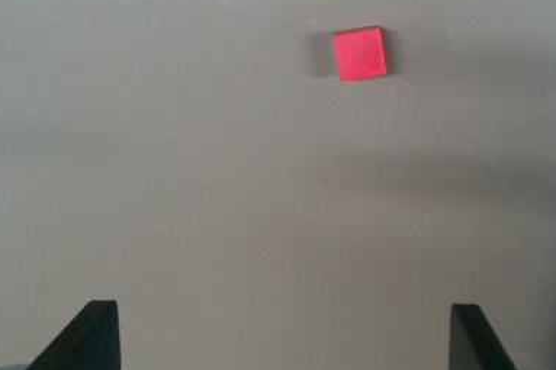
Width-wise, the red cube @ [360, 47] comes in at 0.03 m.
The red cube @ [360, 47] sits 0.41 m from the camera.
